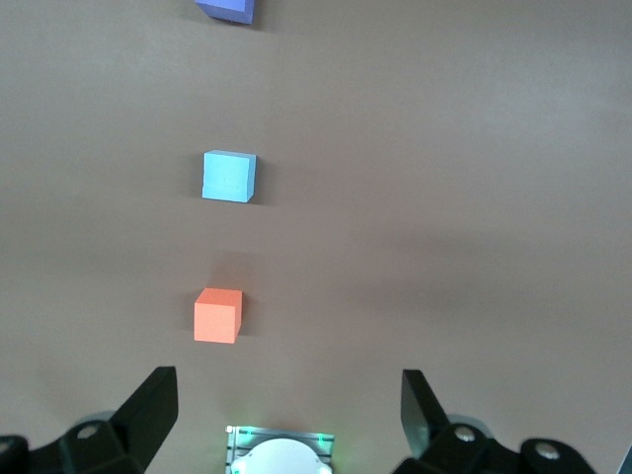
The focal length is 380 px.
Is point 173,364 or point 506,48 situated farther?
point 173,364

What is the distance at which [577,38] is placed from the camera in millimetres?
526

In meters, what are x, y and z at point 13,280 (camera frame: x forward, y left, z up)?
(0.606, 0.489, -0.068)

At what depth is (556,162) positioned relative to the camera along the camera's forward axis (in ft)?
1.89

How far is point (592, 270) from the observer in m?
0.63

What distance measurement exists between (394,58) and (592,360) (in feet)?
2.05

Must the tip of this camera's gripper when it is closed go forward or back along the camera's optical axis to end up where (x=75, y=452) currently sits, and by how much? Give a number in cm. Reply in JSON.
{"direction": "back", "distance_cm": 6.5}

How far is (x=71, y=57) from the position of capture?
1.693 ft

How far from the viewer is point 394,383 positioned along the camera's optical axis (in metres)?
0.68

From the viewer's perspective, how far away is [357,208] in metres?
0.59

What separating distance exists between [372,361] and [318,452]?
221mm

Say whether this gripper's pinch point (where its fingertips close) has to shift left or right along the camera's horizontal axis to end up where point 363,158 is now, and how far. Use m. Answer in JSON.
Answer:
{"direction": "right", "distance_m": 0.078}

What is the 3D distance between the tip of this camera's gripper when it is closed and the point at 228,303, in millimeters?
435

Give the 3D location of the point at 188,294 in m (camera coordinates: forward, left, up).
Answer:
(0.622, 0.212, -0.092)

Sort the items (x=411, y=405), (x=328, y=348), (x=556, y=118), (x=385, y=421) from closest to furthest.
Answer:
(x=411, y=405) < (x=556, y=118) < (x=328, y=348) < (x=385, y=421)

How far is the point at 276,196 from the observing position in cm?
57.9

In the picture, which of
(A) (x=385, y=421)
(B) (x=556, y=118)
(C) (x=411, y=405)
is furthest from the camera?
(A) (x=385, y=421)

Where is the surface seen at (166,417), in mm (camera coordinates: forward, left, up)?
(142, 57, -67)

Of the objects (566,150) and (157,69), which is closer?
(157,69)

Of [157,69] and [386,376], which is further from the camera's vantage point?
[386,376]

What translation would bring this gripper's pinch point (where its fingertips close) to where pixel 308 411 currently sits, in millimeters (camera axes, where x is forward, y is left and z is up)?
(529, 7, -255)

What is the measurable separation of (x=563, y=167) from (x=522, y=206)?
8.2cm

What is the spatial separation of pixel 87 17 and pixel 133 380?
567 millimetres

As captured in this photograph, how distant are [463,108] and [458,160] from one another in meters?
0.07

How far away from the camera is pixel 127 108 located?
0.54 meters

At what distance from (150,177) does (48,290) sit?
26.1 centimetres

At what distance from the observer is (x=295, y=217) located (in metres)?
0.59
